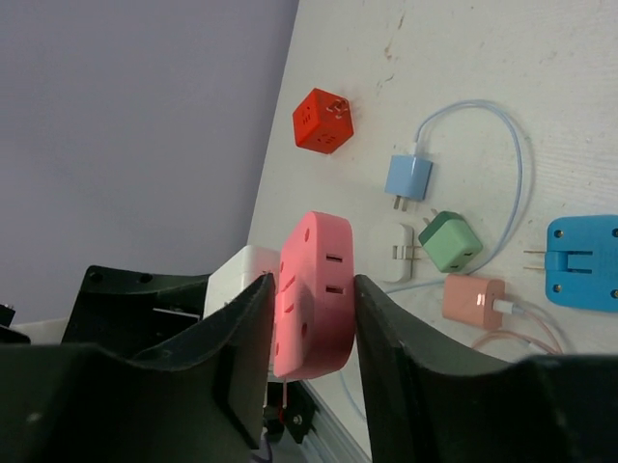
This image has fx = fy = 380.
After releasing the pink plug at (314, 306), which way in the camera image should the wrist move to get to the teal plug at (449, 241), right or left?
A) left
B) right
B)
Which direction should the pink plug at (314, 306) be nudged, right or left, to bring it sideways toward the teal plug at (449, 241) in the picture?
A) right
B) left
A)
